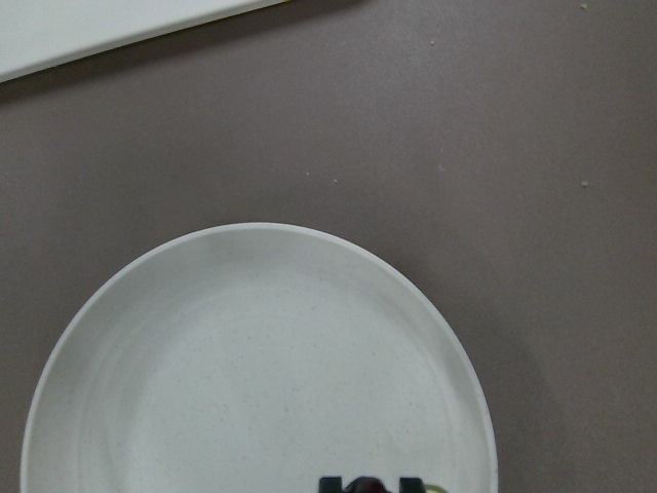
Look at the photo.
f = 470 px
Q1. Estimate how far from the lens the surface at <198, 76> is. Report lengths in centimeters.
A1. 25.8 cm

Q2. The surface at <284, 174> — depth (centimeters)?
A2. 24.4 cm

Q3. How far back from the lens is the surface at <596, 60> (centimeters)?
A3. 23.8 cm

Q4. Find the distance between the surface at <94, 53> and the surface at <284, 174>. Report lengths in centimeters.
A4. 12.9 cm

